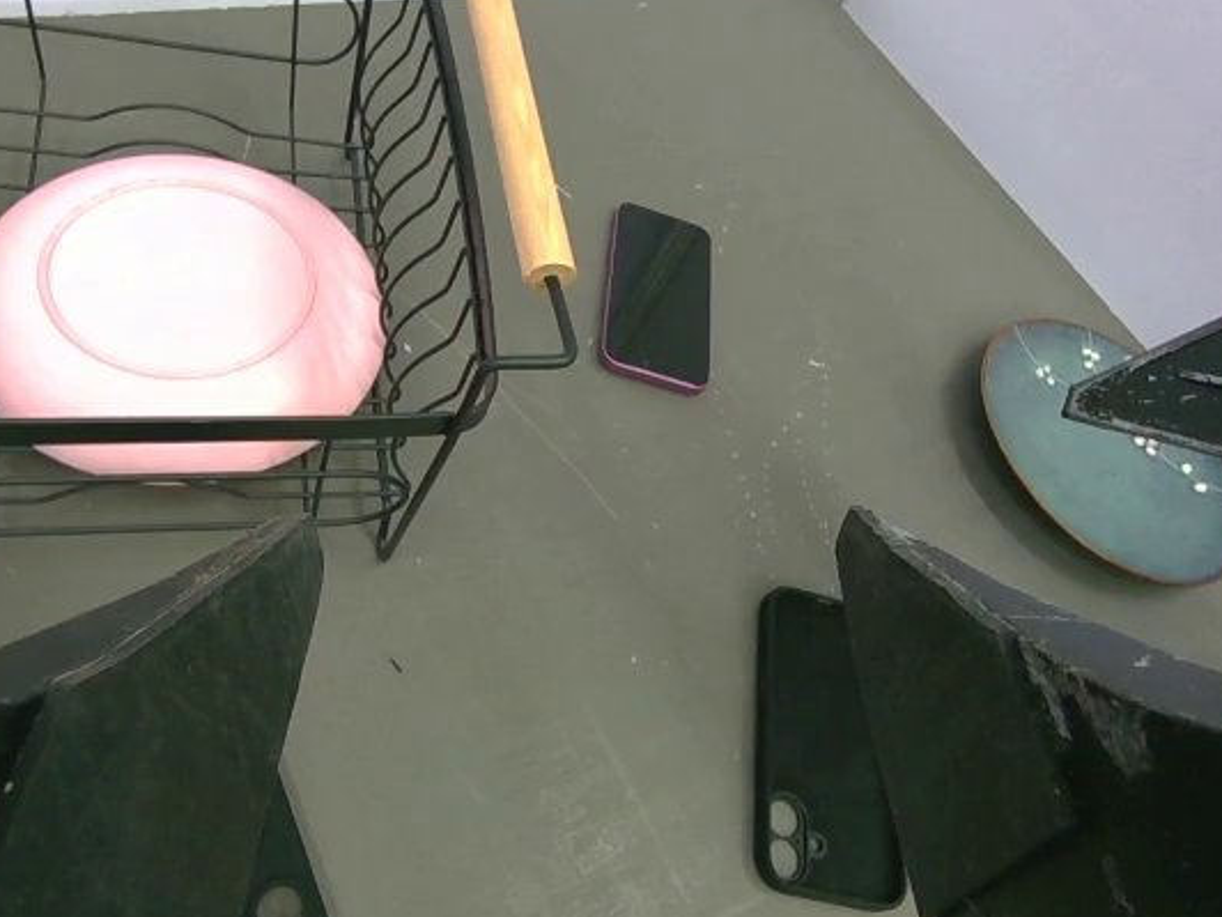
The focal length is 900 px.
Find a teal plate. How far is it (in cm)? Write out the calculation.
Position in the image: (1147, 504)
Endpoints: (999, 333), (1216, 576)
Size in pixels = sqrt((1216 - 999)^2 + (576 - 333)^2) = 326 px
True size: about 21.0 cm
Distance = focal length * true size / size in pixels = 900 * 21.0 / 326 = 58.0 cm
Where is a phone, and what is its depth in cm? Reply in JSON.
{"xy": [658, 302], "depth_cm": 57.8}
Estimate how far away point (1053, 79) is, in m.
0.800
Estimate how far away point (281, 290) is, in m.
0.438
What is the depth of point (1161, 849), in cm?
6.6
